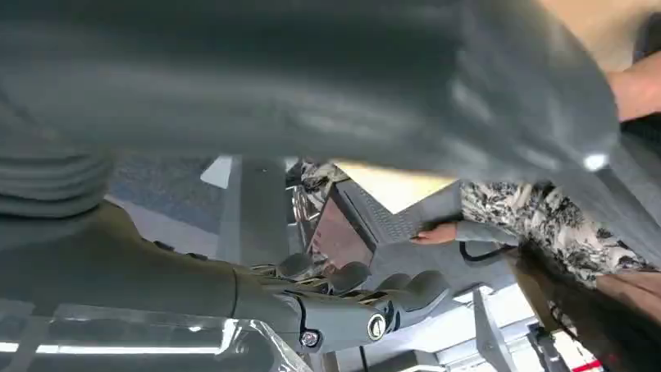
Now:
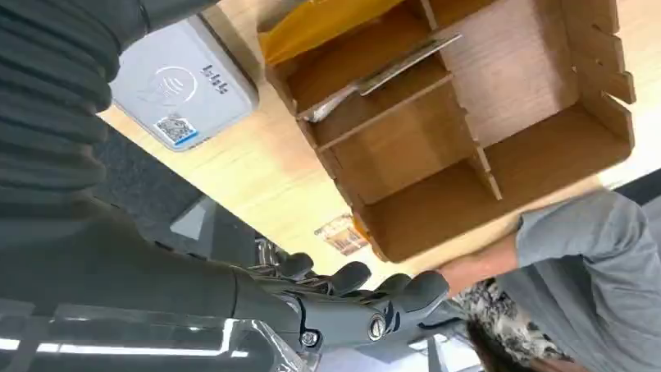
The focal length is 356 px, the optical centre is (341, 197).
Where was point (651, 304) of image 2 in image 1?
out of view
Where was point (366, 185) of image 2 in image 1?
out of view
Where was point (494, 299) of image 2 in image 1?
[554, 209]
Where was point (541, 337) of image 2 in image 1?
[615, 245]
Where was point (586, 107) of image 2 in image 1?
out of view
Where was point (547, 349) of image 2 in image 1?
[622, 259]
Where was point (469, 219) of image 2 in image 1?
out of view
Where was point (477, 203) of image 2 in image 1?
out of view
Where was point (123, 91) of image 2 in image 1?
out of view
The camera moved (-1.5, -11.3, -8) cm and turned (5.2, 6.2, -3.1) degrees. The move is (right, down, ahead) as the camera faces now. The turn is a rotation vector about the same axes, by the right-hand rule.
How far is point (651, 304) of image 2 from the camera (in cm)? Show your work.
Match in image 1: out of view, so can't triangulate
Depth by eye ≈ 51.7 cm
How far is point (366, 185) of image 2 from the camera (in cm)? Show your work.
Match in image 1: out of view, so can't triangulate
Depth by eye ≈ 29.5 cm
